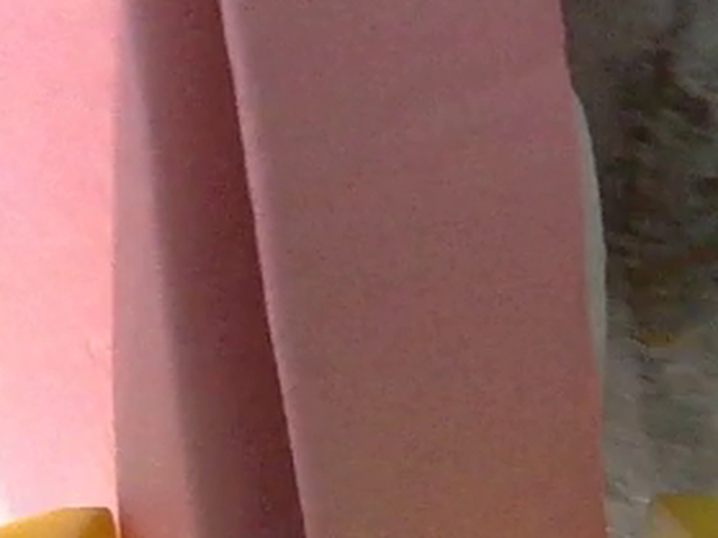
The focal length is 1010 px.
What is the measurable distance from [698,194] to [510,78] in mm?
28

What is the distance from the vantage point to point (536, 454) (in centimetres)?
8.4

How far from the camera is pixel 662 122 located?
94 mm

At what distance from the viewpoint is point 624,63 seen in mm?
96

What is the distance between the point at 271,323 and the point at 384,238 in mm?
11

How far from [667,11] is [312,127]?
3.9cm

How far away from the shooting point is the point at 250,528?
8.5 cm

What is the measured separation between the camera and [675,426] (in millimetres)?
103

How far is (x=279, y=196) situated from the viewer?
0.239 feet

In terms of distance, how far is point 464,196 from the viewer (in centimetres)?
7.6

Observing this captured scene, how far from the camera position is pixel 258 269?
78 mm

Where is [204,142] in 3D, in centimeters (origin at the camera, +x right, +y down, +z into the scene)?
(-1.2, -1.0, 7.8)

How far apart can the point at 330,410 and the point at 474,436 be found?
0.040ft

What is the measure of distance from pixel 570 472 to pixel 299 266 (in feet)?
0.098

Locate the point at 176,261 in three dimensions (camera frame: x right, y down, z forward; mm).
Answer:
(-14, -1, 80)

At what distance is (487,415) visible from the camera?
81mm

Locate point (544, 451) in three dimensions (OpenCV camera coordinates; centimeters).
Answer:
(1.5, 1.5, 8.4)
